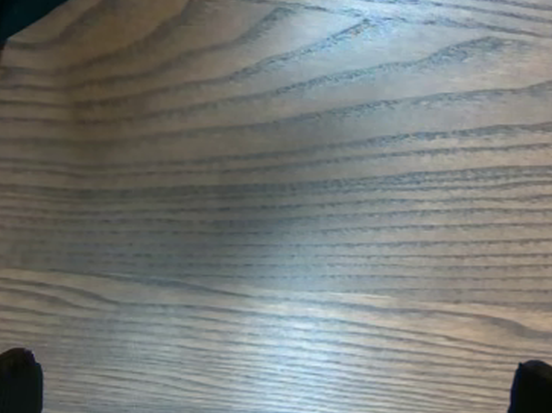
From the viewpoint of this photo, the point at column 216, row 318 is 23 cm away.
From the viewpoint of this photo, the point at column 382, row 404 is 25 cm away.
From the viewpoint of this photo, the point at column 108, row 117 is 20 cm away.
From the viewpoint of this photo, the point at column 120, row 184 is 21 cm away.
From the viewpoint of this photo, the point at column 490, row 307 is 24 cm away.
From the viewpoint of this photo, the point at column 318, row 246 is 22 cm away.
